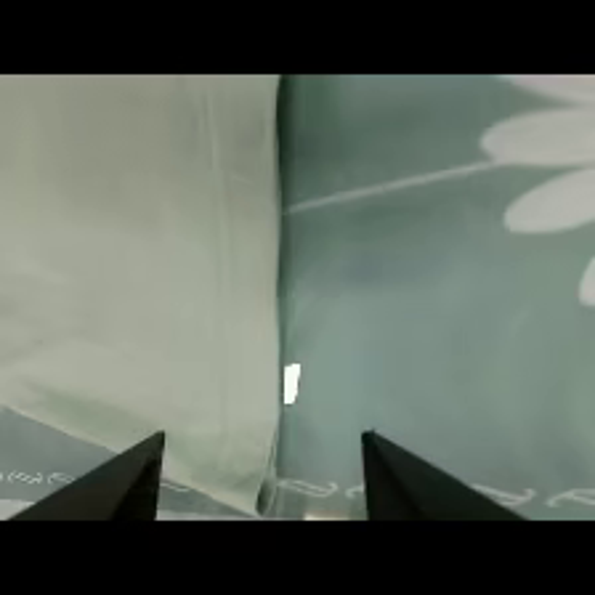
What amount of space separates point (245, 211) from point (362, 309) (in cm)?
5.1

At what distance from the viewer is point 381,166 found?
17.7cm

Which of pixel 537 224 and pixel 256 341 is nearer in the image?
pixel 537 224

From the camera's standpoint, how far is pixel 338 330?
0.22 m

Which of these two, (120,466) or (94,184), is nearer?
(120,466)

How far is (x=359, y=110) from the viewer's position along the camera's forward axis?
171mm

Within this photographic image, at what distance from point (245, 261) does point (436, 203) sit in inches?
2.72

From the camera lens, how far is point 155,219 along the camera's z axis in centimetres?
21.9

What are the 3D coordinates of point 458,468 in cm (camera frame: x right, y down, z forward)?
(7.6, 5.2, 23.1)

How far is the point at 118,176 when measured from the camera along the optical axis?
215 mm

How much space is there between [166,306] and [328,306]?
0.07 m

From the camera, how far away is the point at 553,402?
19.9 cm

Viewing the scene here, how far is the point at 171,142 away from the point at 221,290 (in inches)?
2.21

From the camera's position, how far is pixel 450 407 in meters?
0.22

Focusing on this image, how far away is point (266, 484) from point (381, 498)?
114 mm

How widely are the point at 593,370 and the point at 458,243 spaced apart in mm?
58

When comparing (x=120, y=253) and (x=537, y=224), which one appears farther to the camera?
(x=120, y=253)

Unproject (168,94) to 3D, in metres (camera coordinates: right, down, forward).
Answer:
(-0.028, -0.074, 0.190)

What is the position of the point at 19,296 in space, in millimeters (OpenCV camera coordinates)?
(-107, -15, 273)

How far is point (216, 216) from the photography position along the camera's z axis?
0.21 metres

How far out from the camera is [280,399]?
0.25m
